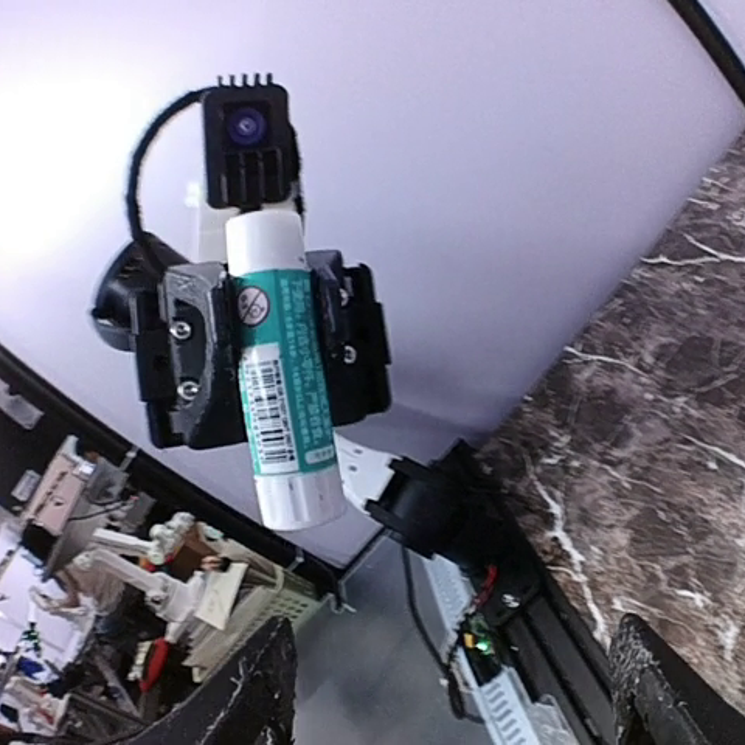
What is the remaining forward travel for the fingers to reach the white cap at [301, 500]? [centimetres] Answer: 4.0 cm.
how far sideways is the white cap at [301, 500] from the tool tip
[centimetres] Answer: 3.8 cm left.
Tell me whether the white cap at [301, 500] is above or below the gripper axis in the wrist view, and how far. [centimetres] Answer: 0.3 cm up.
